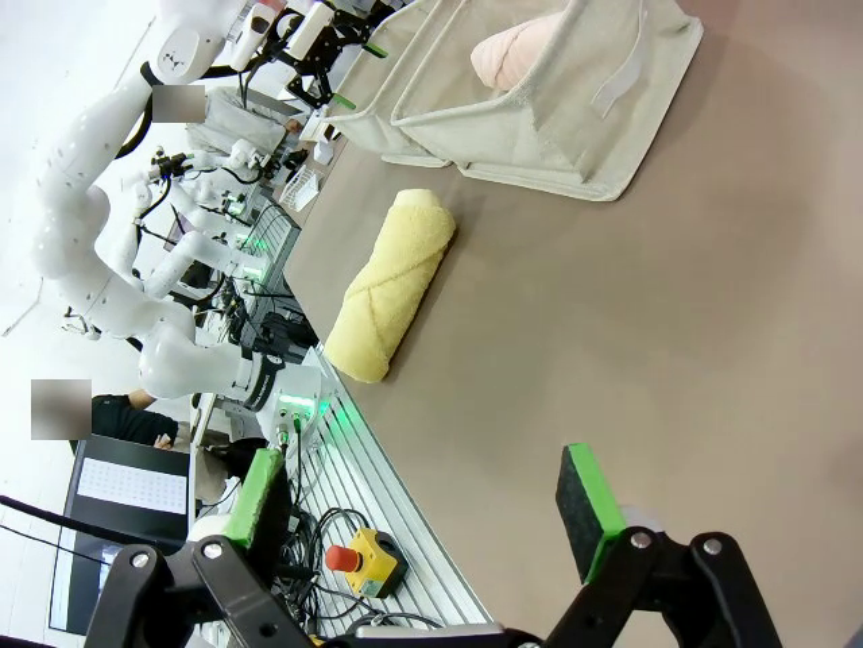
### How wide should I open the fingers to get around the yellow towel at (391, 284) (centimeters)? Round it.
8 cm

### What distance is the basket at (567, 134) from the camera at (centimeters)? Round it.
33 cm

### Which one's further back, the yellow towel at (391, 284) or the red emergency button at (353, 556)?
the red emergency button

